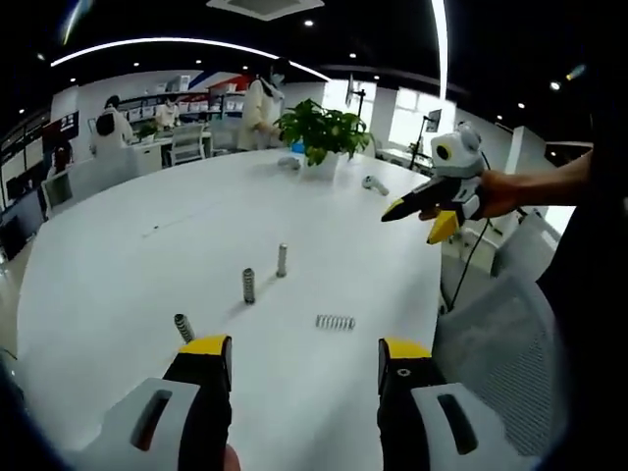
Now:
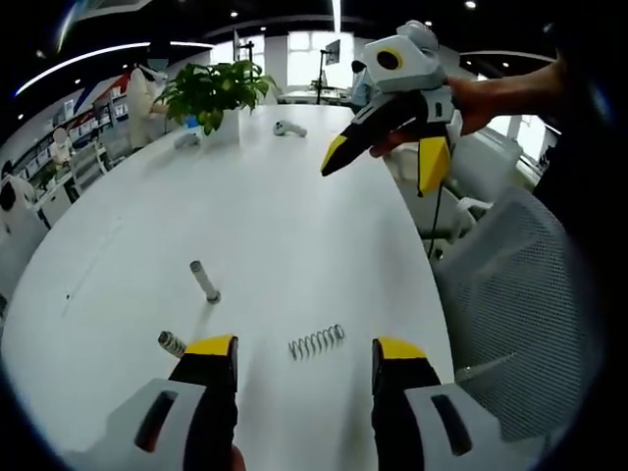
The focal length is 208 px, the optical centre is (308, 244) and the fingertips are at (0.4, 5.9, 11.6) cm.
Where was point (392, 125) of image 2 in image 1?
[439, 199]
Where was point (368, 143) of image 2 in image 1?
[417, 208]
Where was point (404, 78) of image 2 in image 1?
[451, 167]
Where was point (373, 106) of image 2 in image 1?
[429, 183]
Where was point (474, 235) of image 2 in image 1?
[474, 299]
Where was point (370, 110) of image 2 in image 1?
[426, 185]
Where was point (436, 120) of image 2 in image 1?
[457, 200]
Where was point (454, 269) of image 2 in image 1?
[453, 323]
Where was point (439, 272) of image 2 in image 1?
[441, 323]
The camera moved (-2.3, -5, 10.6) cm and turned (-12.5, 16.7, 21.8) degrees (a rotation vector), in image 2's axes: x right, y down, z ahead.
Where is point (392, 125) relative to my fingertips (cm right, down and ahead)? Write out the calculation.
In image 1: (439, 199)
Lens distortion: too large to triangulate
Estimated depth ≈ 19.1 cm
Right of the camera ≈ 9.3 cm
Down from the camera ≈ -13.3 cm
Offset = (right, down, depth) − fingertips = (9.3, -13.3, 19.1) − (0.4, 5.9, 11.6) = (8.9, -19.2, 7.5) cm
If I closed now, would that point be between the fingertips? no
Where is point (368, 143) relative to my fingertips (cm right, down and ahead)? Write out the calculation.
In image 1: (417, 208)
Lens distortion: too large to triangulate
Estimated depth ≈ 20.0 cm
Right of the camera ≈ 6.5 cm
Down from the camera ≈ -10.9 cm
Offset = (right, down, depth) − fingertips = (6.5, -10.9, 20.0) − (0.4, 5.9, 11.6) = (6.1, -16.8, 8.4) cm
If I closed now, would that point be between the fingertips? no
